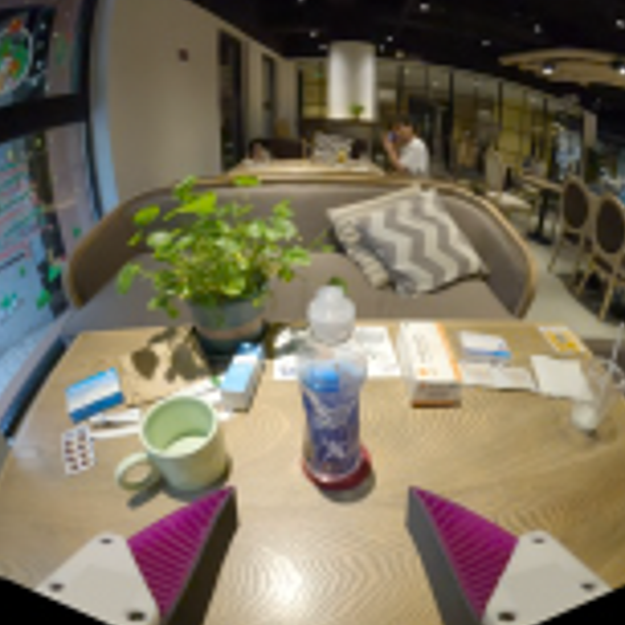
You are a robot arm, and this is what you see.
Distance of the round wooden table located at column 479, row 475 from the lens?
about 39 cm
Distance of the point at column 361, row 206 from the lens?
about 144 cm
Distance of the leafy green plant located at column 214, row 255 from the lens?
about 52 cm
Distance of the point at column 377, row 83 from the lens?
about 502 cm
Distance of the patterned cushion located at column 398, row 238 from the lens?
about 130 cm
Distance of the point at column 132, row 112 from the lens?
about 160 cm
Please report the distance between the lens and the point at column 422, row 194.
about 140 cm
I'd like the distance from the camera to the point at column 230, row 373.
about 52 cm
